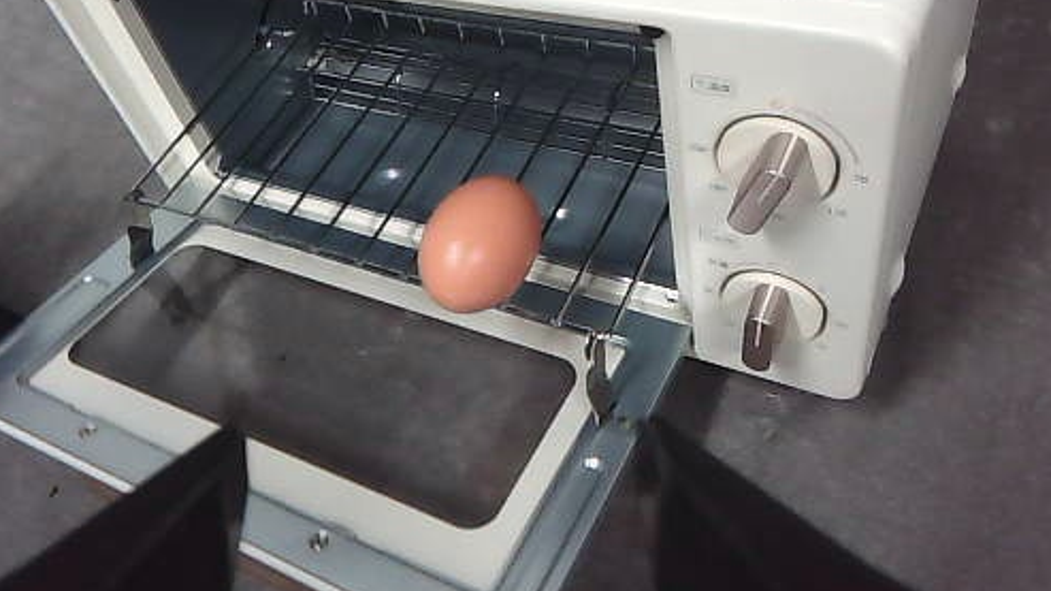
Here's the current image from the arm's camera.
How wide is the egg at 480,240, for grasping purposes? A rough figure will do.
I'd say 4 centimetres.
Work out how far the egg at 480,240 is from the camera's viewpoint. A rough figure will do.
35 centimetres or so.
